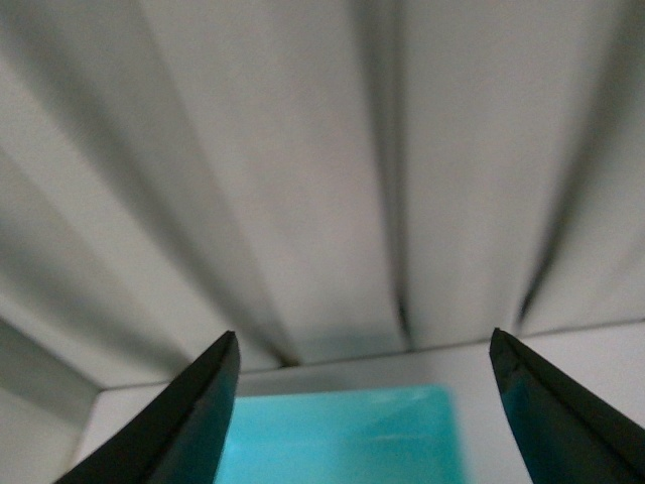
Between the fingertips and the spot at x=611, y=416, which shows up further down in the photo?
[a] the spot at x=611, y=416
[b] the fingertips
[a]
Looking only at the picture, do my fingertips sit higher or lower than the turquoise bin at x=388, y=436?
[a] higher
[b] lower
[a]
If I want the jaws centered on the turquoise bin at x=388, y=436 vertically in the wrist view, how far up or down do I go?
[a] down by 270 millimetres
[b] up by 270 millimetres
[a]
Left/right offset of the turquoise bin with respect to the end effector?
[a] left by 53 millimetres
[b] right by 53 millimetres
[b]
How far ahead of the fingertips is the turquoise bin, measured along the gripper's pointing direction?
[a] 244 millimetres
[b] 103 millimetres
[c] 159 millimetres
[c]
